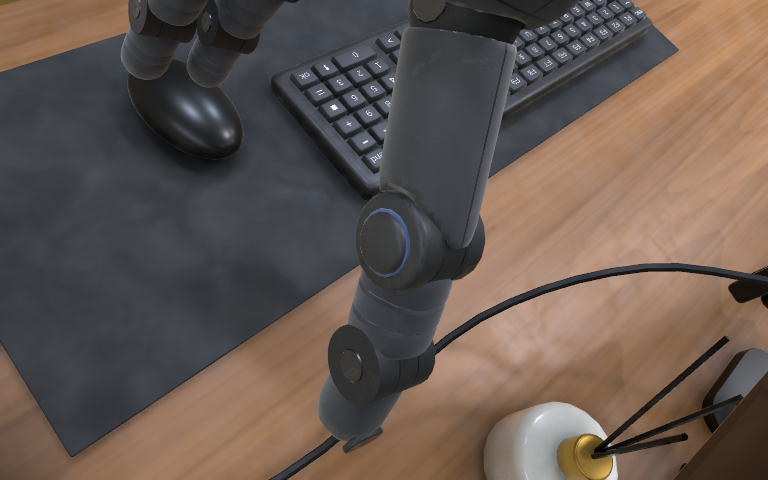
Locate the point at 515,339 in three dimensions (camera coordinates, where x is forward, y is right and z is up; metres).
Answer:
(0.410, 0.101, -0.077)

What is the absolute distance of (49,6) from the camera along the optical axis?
430mm

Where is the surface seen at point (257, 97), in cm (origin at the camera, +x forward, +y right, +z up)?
(44.2, -10.5, 11.8)

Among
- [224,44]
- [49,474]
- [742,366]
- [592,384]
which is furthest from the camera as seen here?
[742,366]

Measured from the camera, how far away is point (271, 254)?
384 mm

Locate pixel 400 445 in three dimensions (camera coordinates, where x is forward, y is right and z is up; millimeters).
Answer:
(352, 11, -136)

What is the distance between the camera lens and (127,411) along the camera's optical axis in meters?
0.32

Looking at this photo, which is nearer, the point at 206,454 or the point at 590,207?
the point at 206,454

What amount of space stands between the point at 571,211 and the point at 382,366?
0.38m

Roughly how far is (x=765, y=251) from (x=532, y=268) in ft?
0.88

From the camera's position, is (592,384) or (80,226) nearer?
(80,226)

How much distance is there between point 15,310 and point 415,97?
313 millimetres

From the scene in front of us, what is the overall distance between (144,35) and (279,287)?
0.640 ft

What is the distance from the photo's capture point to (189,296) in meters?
0.35

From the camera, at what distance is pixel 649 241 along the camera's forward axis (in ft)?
1.61

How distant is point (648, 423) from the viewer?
0.41m

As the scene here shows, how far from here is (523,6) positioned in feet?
0.38

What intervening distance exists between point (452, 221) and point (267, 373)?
251 millimetres

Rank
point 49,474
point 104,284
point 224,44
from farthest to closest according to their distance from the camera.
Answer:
point 104,284 > point 49,474 > point 224,44

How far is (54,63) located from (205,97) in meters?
0.13

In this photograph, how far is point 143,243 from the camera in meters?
0.36

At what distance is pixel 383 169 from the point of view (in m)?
0.14

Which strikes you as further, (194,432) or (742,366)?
(742,366)
